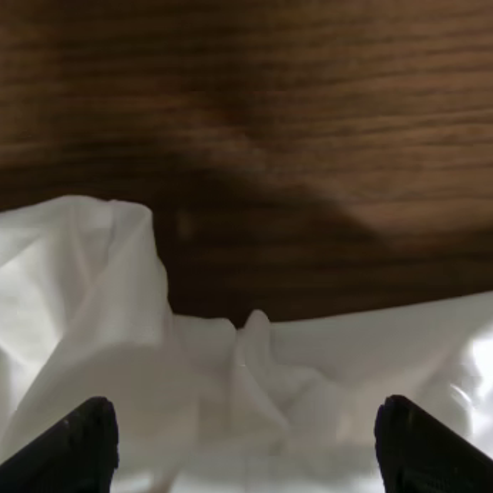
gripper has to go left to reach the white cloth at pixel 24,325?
Yes.
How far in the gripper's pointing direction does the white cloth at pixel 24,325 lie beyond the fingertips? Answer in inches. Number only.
2.0
